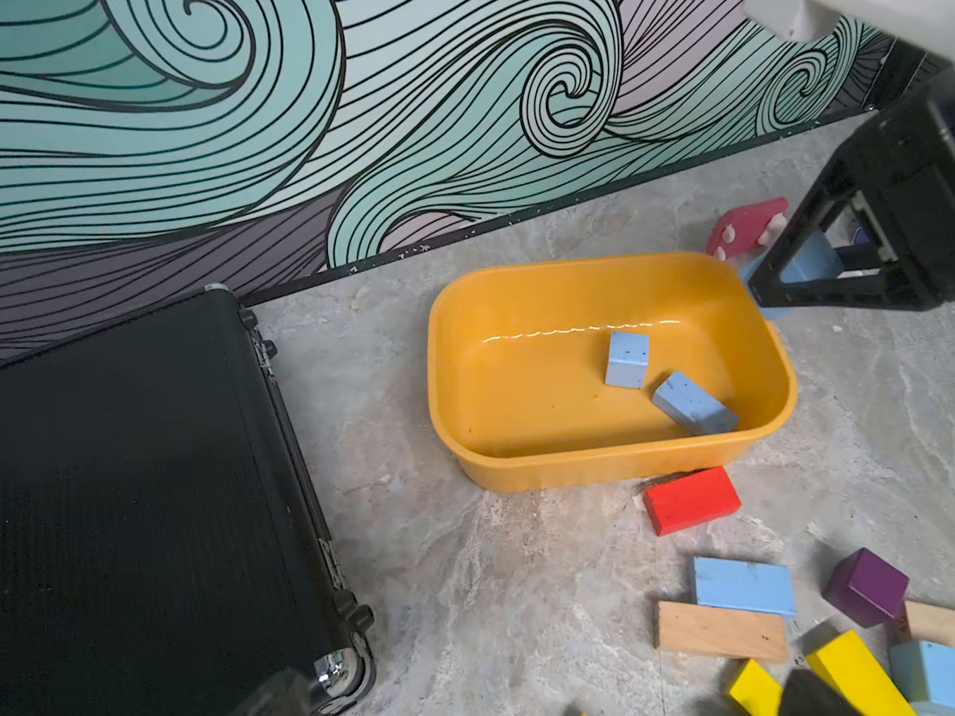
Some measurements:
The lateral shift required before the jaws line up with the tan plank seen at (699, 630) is 9.4 centimeters to the right.
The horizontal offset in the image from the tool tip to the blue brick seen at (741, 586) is 12.5 centimeters to the right.
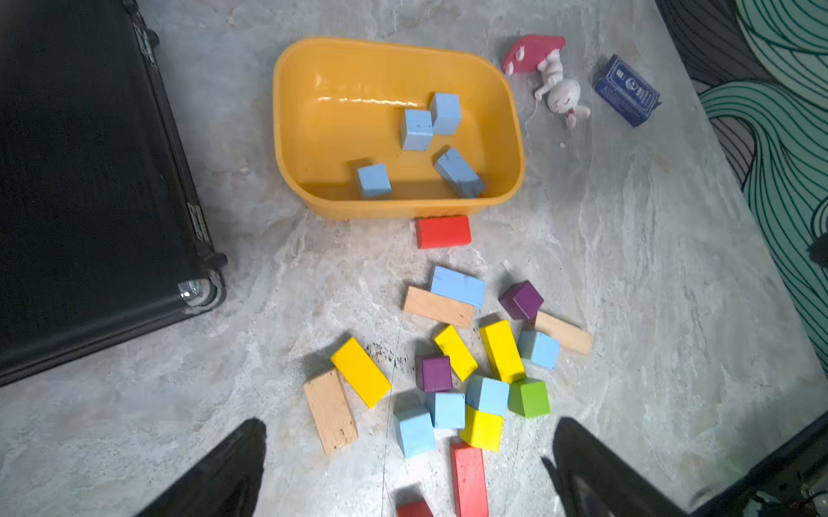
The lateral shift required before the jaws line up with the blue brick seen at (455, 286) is 5.1 centimeters to the right.
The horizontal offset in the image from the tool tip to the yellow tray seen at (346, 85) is 7.1 centimeters to the left.
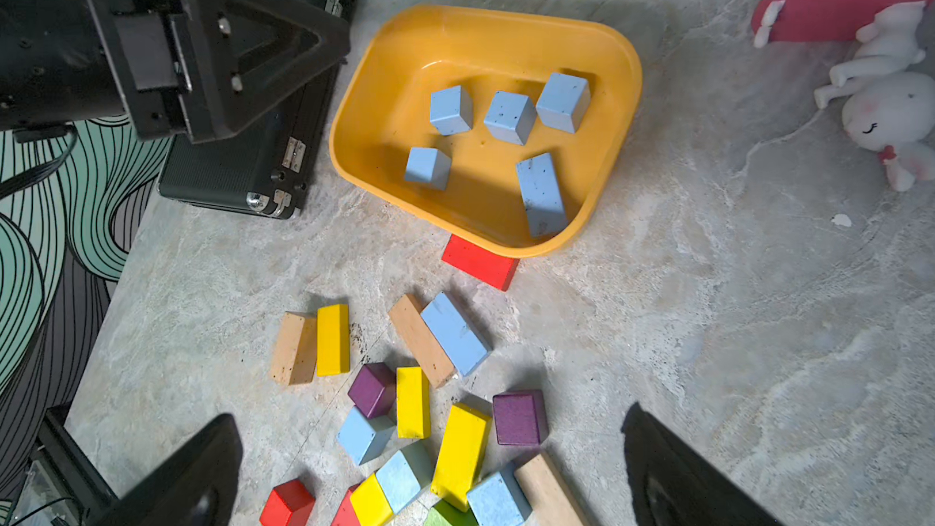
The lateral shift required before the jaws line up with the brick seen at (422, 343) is 0.2 centimeters to the left.
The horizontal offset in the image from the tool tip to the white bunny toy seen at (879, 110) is 24.7 centimeters to the right.
